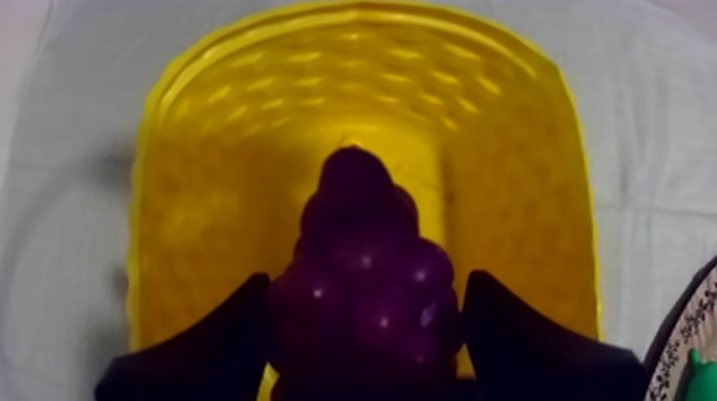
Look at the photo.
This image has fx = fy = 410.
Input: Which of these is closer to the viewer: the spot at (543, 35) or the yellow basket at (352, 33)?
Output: yellow basket at (352, 33)
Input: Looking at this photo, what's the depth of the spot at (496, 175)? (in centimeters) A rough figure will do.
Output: 23
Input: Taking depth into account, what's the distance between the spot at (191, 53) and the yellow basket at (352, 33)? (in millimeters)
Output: 78
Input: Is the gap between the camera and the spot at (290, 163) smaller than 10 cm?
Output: no
